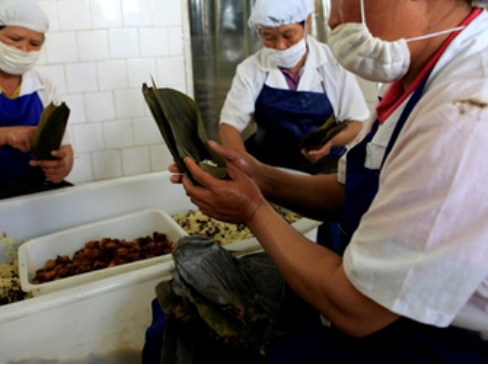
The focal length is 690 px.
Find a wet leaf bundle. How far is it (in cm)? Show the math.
Location: (183, 129)
Edges: (146, 84), (220, 178)
Size in pixels = sqrt((220 - 146)^2 + (178 - 84)^2) = 120 px
Actual size ≈ 30.8 cm
Depth = focal length * actual size / size in pixels = 690 * 30.8 / 120 = 177.1 cm
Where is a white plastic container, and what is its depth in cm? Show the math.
Location: (94, 233)
Edges: (20, 269), (176, 223)
Size in pixels = sqrt((176 - 20)^2 + (269 - 223)^2) = 163 px
Actual size ≈ 46.7 cm
Depth = focal length * actual size / size in pixels = 690 * 46.7 / 163 = 197.7 cm
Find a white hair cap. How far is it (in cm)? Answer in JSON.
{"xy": [12, 14], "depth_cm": 222.6}
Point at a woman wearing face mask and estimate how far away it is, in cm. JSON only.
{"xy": [290, 88], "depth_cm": 257.5}
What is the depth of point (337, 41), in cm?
150.3
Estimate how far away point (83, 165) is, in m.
2.92
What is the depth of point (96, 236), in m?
2.00
